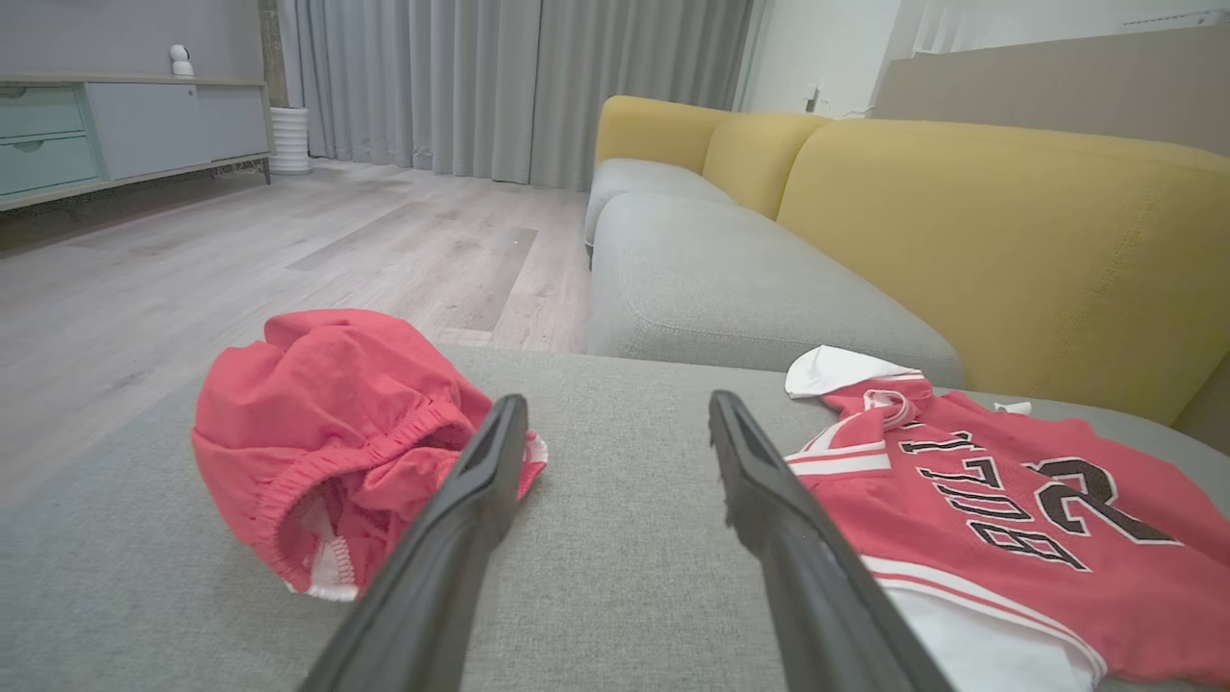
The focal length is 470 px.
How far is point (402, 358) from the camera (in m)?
0.25
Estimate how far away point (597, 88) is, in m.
3.33
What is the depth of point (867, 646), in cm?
5.3
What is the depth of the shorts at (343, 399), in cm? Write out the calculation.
Actual size ≈ 13.5 cm
Opposite edges: (242, 542), (401, 320)
Apparent size = √((401 − 242)² + (542 − 320)²) = 273 px
Depth = focal length × actual size / apparent size = 470 × 13.5 / 273 = 23.2 cm
